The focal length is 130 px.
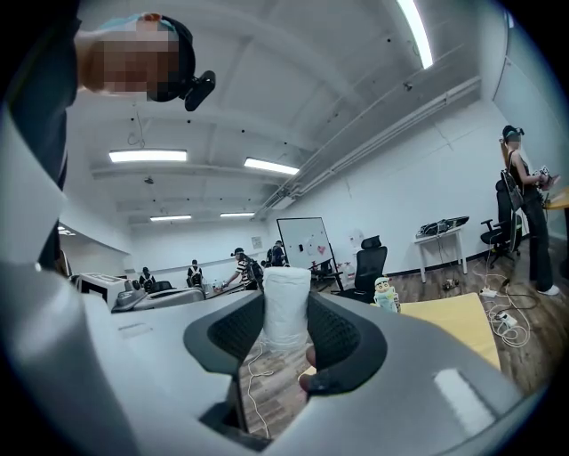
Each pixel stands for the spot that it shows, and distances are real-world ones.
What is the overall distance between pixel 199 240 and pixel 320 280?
4277mm

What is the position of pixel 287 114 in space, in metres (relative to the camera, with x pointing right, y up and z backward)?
(0.009, 2.138, -2.197)

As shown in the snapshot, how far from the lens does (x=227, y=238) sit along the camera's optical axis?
4913 millimetres

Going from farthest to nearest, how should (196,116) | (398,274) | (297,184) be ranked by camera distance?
(297,184) > (398,274) > (196,116)

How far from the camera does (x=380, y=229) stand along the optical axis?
251.8 cm

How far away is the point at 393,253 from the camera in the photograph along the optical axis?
2.303 m

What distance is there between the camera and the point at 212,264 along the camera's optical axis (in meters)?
4.355

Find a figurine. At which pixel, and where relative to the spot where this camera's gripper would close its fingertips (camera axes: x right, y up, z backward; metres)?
(385,293), offset (0.411, -0.232, -0.337)

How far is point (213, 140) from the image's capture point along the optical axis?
2.202 metres

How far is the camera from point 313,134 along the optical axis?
280.5 centimetres

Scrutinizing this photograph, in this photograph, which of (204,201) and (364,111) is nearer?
(364,111)

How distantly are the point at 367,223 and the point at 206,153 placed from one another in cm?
385.2

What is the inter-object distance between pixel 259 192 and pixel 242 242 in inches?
85.07

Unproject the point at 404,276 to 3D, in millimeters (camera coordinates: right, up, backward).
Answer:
(2306, -1028, -2029)

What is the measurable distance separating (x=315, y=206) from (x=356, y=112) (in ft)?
8.691

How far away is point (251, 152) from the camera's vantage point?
2878 mm

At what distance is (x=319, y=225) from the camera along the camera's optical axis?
257.7 cm

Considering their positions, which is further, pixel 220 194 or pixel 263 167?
pixel 220 194
